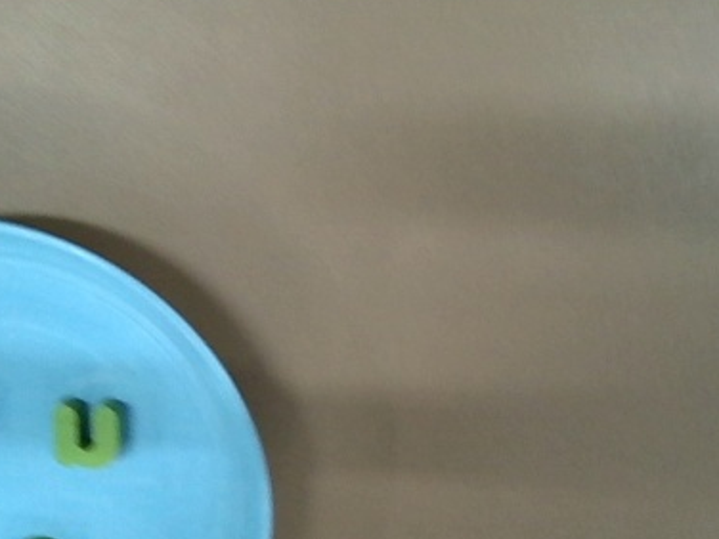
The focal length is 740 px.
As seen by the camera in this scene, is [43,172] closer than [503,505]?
Yes

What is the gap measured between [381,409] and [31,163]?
0.483 ft

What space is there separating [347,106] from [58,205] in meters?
0.103

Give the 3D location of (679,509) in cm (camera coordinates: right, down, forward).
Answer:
(12.0, 9.0, 27.6)

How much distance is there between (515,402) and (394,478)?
52 mm

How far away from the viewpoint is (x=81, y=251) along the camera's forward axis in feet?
0.728

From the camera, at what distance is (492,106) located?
0.806 feet

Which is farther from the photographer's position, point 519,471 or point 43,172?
point 519,471

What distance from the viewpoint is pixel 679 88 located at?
0.807ft

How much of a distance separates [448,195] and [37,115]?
13.8cm

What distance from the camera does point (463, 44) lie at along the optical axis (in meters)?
0.242

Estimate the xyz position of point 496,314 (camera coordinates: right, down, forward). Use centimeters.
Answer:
(4.7, 1.6, 26.0)

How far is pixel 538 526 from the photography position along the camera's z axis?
0.277 m

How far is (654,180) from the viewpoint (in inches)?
9.90

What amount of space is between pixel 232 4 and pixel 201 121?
0.037m

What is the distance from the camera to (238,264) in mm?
254

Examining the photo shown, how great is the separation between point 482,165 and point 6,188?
0.159 m

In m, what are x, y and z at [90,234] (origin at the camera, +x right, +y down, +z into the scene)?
(-0.092, -0.012, 0.251)

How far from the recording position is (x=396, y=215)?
9.92 inches

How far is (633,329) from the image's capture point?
0.859 feet
